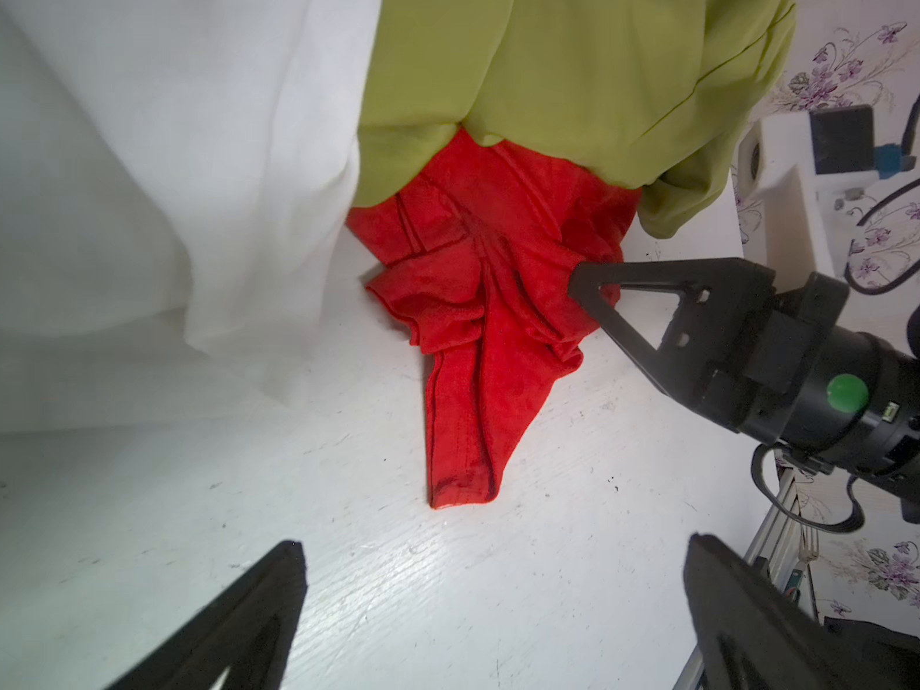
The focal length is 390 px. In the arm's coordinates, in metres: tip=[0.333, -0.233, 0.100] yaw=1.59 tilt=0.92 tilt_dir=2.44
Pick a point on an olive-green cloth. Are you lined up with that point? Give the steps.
Olive-green cloth: at (620, 81)
Where the gripper would land if lowered straight down: (348, 498)
Offset right in the picture ≈ 0.076 m
Offset up in the picture ≈ 0.168 m
Picture right, in the arm's axes = (cos(yaw), sin(yaw)) = (cos(1.59), sin(1.59)) = (-0.019, 1.000)
Picture up, in the arm's axes = (-sin(yaw), cos(yaw)) = (-1.000, -0.019)
Move = offset right × picture right + offset up × picture up = 0.076 × (-0.019, 1.000) + 0.168 × (-1.000, -0.019) = (-0.169, 0.073) m
Target = tip + move = (0.333, -0.233) + (-0.169, 0.073) = (0.164, -0.160) m
Length of the move = √((-0.169)² + 0.073²) = 0.184 m
Lined up (within 0.02 m)? 0.184 ≥ 0.02, so no
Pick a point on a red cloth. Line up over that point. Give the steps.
Red cloth: at (480, 236)
Where the gripper would land if lowered straight down: (348, 498)
Offset right in the picture ≈ 0.052 m
Offset up in the picture ≈ 0.115 m
Picture right, in the arm's axes = (cos(yaw), sin(yaw)) = (cos(1.59), sin(1.59)) = (-0.019, 1.000)
Picture up, in the arm's axes = (-sin(yaw), cos(yaw)) = (-1.000, -0.019)
Move = offset right × picture right + offset up × picture up = 0.052 × (-0.019, 1.000) + 0.115 × (-1.000, -0.019) = (-0.116, 0.050) m
Target = tip + move = (0.333, -0.233) + (-0.116, 0.050) = (0.217, -0.183) m
Length of the move = √((-0.116)² + 0.050²) = 0.126 m
Lined up before moving (within 0.02 m)? 0.126 ≥ 0.02, so no
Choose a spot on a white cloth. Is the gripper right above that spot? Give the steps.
White cloth: at (154, 118)
Where the gripper would land if lowered straight down: (348, 498)
Offset right in the picture ≈ -0.072 m
Offset up in the picture ≈ 0.087 m
Picture right, in the arm's axes = (cos(yaw), sin(yaw)) = (cos(1.59), sin(1.59)) = (-0.019, 1.000)
Picture up, in the arm's axes = (-sin(yaw), cos(yaw)) = (-1.000, -0.019)
Move = offset right × picture right + offset up × picture up = -0.072 × (-0.019, 1.000) + 0.087 × (-1.000, -0.019) = (-0.086, -0.074) m
Target = tip + move = (0.333, -0.233) + (-0.086, -0.074) = (0.247, -0.307) m
Length of the move = √((-0.086)² + (-0.074)²) = 0.113 m
Lined up (within 0.02 m)? 0.113 ≥ 0.02, so no
